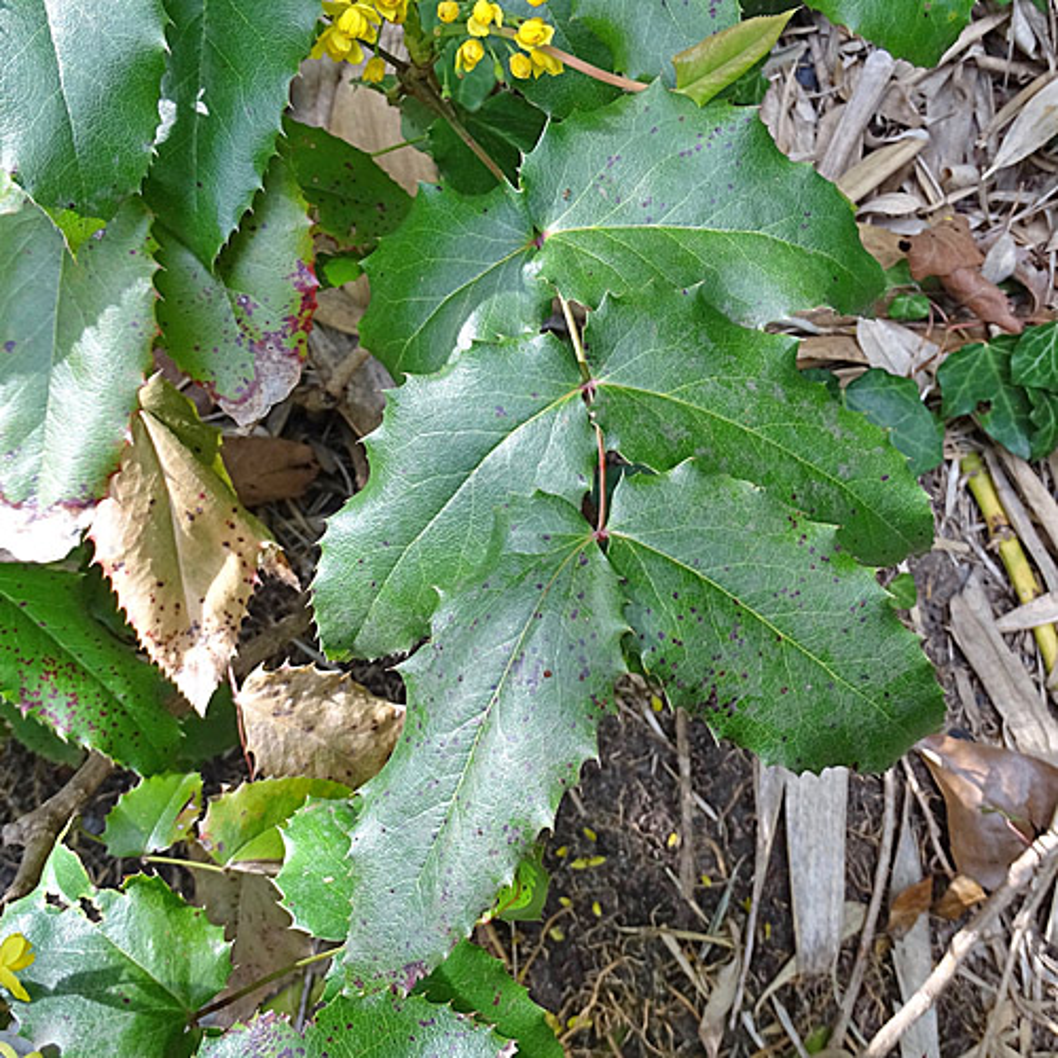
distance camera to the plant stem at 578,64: 24 centimeters
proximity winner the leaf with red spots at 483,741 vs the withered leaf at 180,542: The leaf with red spots
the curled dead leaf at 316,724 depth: 27 centimeters
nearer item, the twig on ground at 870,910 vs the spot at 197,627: The spot at 197,627
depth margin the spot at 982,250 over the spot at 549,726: 13 centimeters
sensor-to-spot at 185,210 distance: 24 centimeters
